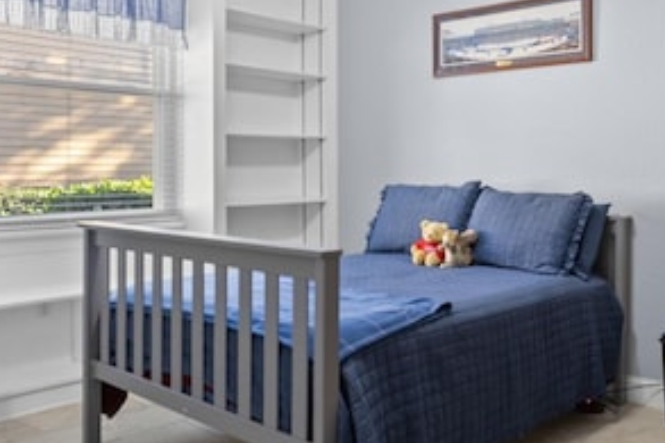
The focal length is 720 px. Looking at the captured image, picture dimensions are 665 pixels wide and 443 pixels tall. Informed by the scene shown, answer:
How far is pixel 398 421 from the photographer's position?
2.05m

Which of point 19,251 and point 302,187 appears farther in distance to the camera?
point 302,187

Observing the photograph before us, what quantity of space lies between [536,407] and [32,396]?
2.11m

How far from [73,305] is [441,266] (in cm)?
179

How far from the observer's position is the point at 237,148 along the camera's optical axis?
13.8 feet

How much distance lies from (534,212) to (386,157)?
1.30m

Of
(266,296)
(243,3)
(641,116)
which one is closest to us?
(266,296)

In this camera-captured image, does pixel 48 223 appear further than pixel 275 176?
No

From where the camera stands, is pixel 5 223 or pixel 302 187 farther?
pixel 302 187

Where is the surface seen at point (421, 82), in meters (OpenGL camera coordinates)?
(0.51, 0.79, -4.00)

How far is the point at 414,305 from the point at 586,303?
101cm

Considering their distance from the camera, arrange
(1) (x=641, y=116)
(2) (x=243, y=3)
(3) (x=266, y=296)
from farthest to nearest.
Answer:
(2) (x=243, y=3), (1) (x=641, y=116), (3) (x=266, y=296)

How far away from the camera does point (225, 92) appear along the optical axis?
398 cm

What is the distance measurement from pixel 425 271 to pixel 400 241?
507 millimetres

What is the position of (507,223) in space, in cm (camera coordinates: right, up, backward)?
(79, -1, -317)

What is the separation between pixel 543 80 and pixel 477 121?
0.44m

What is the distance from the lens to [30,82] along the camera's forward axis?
137 inches

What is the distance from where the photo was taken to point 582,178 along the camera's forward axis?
331 cm

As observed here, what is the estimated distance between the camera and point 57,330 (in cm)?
361

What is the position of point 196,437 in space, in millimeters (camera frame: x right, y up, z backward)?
(-508, -818, -2903)

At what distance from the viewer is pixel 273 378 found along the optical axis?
79.5 inches

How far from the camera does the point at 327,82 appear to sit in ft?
14.6

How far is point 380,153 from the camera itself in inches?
168
